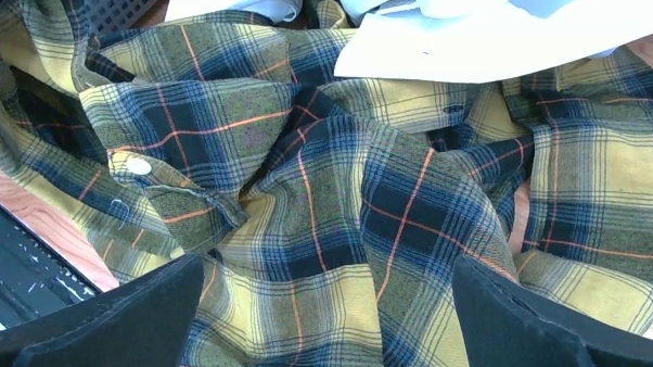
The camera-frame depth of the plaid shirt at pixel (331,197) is 270 mm.
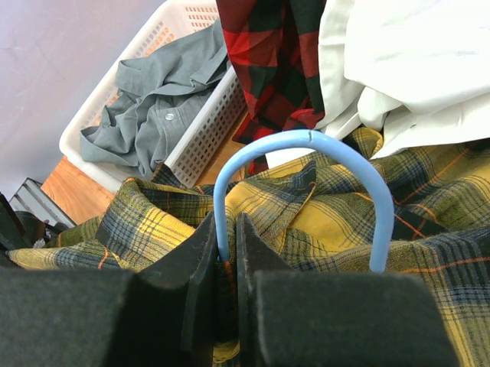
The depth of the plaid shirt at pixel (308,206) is 199 mm.
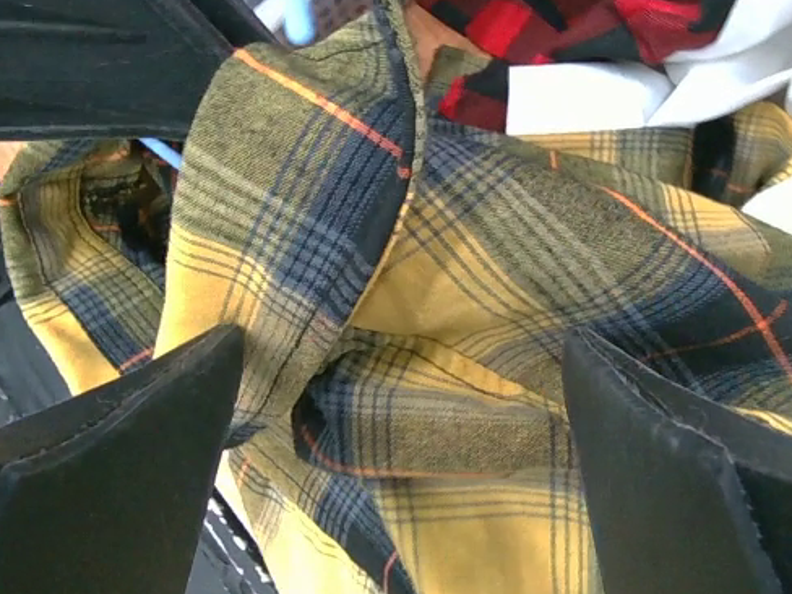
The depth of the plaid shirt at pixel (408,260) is 141 mm.
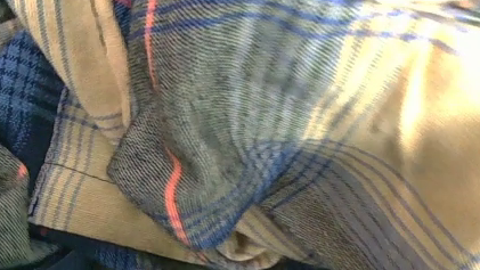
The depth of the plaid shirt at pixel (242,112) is 84 mm.
